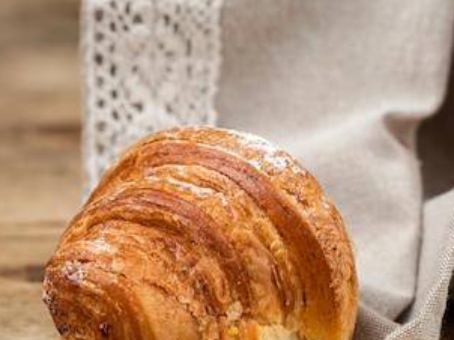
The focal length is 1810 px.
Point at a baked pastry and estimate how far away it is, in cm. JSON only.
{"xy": [203, 262], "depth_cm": 50.3}
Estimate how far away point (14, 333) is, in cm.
56.4
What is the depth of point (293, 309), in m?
0.514
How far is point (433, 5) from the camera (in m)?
0.644
